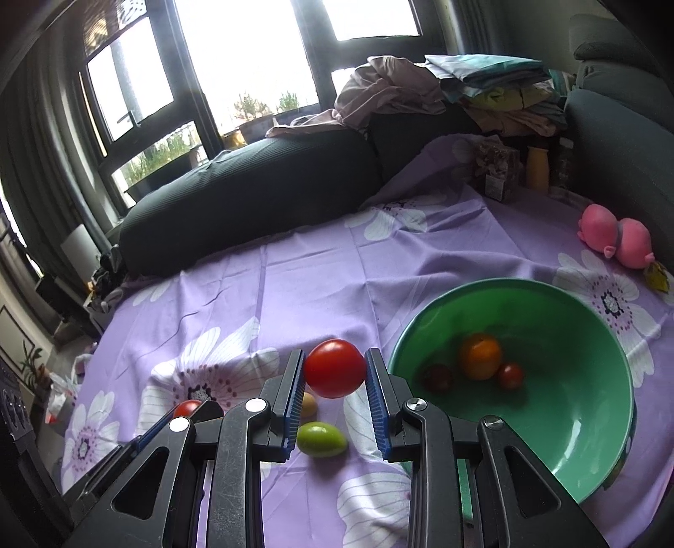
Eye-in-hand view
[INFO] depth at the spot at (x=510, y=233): 36.6cm
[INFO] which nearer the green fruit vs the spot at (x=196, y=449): the spot at (x=196, y=449)
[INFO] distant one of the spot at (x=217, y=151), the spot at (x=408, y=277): the spot at (x=217, y=151)
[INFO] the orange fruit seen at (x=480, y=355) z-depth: 19.6cm
